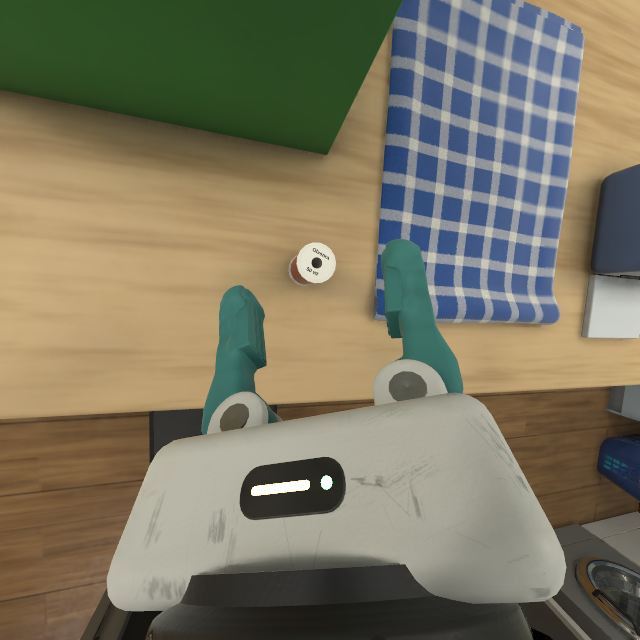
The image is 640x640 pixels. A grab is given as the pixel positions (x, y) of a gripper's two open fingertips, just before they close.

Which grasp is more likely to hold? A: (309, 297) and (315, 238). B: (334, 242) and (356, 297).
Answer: A

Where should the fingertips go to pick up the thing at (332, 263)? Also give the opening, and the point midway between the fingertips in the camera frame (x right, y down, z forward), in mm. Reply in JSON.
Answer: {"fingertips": [[293, 239], [322, 293]], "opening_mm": 51, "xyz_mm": [-10, -44, 207]}

